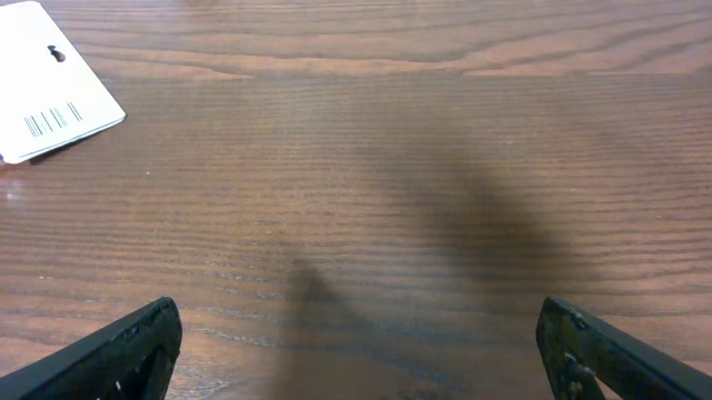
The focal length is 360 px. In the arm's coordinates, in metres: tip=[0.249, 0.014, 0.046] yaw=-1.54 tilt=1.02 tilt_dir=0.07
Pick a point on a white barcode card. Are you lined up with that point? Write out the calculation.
White barcode card: pixel (50, 100)
Spot straight below the gripper: (362, 368)
Gap right in the picture ≈ -0.199 m
Gap up in the picture ≈ 0.158 m
Picture right, in the arm's axes = (cos(yaw), sin(yaw)) = (cos(-1.54), sin(-1.54)) = (0.031, -1.000)
Picture up, in the arm's axes = (-sin(yaw), cos(yaw)) = (1.000, 0.031)
Move = gap right × picture right + gap up × picture up = -0.199 × (0.031, -1.000) + 0.158 × (1.000, 0.031) = (0.152, 0.204) m
Target = tip + move = (0.249, 0.014) + (0.152, 0.204) = (0.401, 0.218) m
Distance to move = √(0.152² + 0.204²) = 0.254 m
Lined up (within 0.02 m)? 0.254 ≥ 0.02, so no
